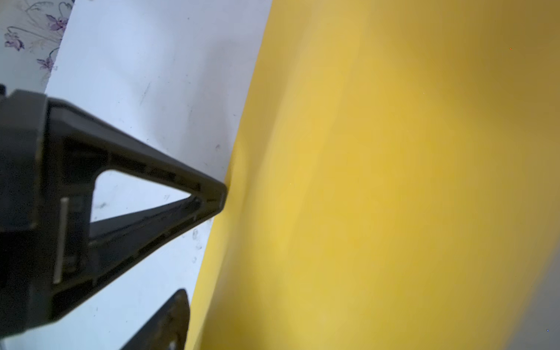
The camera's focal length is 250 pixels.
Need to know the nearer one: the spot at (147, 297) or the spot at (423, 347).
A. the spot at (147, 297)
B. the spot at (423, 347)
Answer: B
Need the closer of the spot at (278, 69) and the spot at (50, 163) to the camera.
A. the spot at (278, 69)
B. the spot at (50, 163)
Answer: B
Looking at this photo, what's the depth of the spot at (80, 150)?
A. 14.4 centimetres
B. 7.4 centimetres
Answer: B
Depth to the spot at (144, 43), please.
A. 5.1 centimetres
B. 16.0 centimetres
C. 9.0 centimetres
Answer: B
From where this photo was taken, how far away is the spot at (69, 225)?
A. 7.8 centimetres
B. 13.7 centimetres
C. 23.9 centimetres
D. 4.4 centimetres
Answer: A
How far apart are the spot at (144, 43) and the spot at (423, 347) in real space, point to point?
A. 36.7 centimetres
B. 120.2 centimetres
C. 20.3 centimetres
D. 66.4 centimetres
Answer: C
